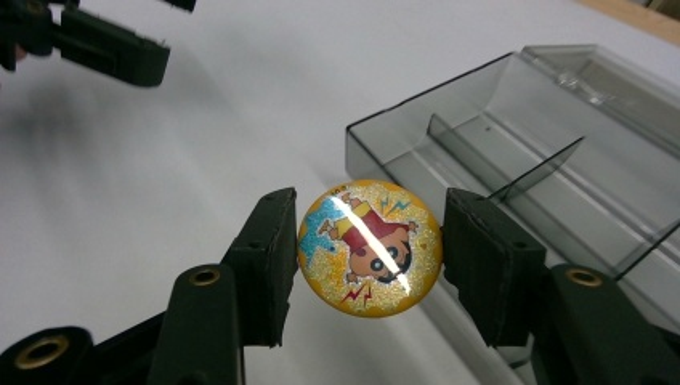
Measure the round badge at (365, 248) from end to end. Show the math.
Real size: about 3.8 cm
Opposite edges: (299, 248), (441, 248)
Size in pixels = 441 - 299 = 142 px
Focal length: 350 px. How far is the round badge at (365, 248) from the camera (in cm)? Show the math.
Distance = focal length * real size / size in pixels = 350 * 3.8 / 142 = 9.4 cm
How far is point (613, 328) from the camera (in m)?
0.052
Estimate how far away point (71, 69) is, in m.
0.267
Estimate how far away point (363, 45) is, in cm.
28.7
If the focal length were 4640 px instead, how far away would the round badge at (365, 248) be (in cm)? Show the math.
Distance = focal length * real size / size in pixels = 4640 * 3.8 / 142 = 124.2 cm
